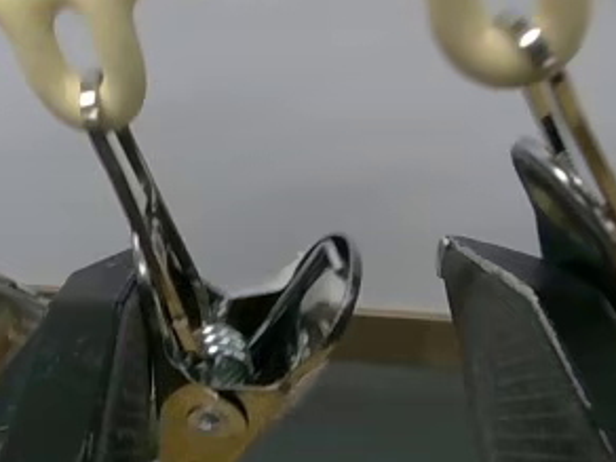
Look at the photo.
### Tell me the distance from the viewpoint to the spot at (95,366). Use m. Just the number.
0.073

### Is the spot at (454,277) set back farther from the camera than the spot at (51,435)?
yes

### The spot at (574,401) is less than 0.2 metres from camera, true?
yes

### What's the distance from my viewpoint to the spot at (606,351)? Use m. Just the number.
0.074

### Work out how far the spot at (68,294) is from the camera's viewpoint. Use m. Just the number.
0.083

